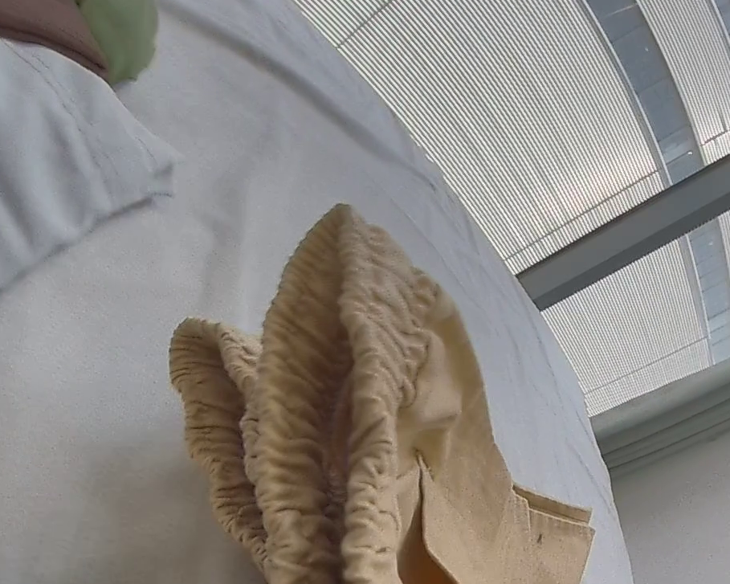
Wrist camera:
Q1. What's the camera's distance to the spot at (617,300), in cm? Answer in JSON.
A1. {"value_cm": 139.9}

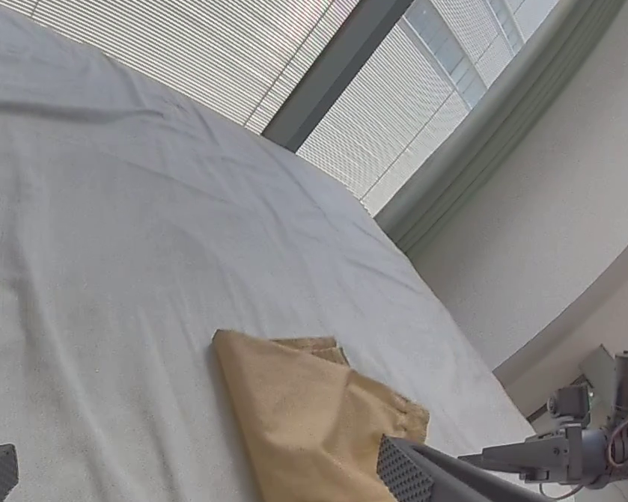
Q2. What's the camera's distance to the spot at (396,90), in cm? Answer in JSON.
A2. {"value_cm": 160.4}

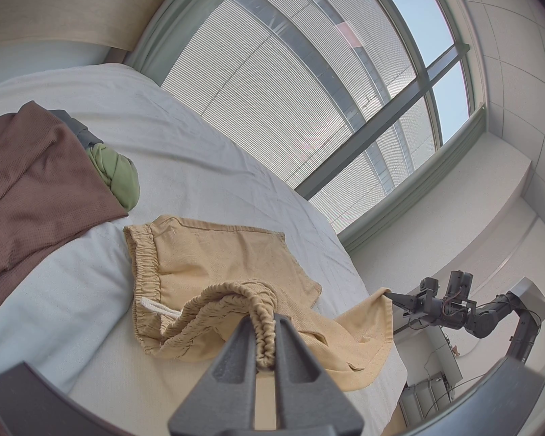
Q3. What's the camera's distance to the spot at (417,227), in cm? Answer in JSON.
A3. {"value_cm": 160.5}

